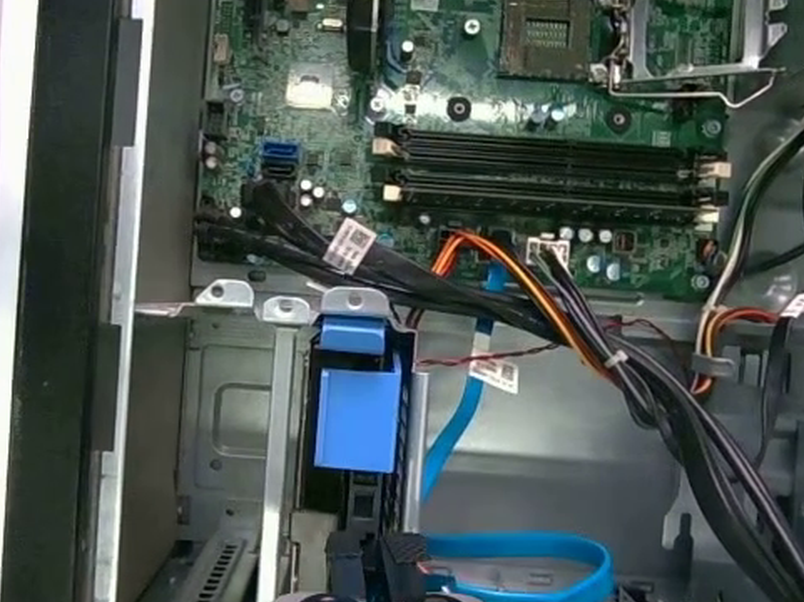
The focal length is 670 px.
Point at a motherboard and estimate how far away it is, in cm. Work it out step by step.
Pixel: (417, 52)
Opposite edges: (209, 55), (722, 100)
Size in pixels = sqrt((722 - 209)^2 + (100 - 55)^2) = 515 px
Actual size ≈ 24.0 cm
Depth = focal length * actual size / size in pixels = 670 * 24.0 / 515 = 31.2 cm
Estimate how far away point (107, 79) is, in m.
0.16
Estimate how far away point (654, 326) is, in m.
0.31
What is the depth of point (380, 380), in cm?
17.3
